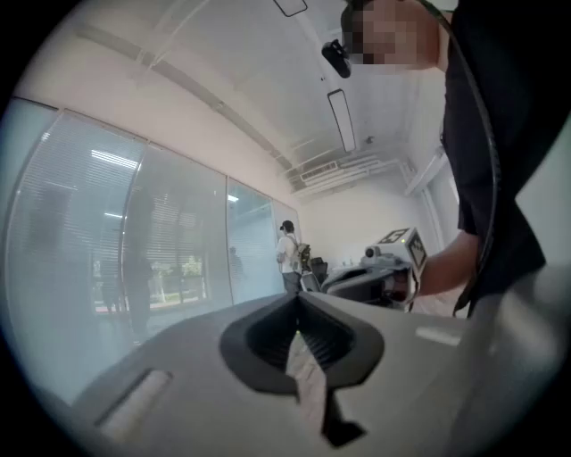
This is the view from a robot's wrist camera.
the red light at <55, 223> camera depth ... not in the image
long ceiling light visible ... yes
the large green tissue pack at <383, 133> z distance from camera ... can't see any large green tissue pack
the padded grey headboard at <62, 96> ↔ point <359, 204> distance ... not in view
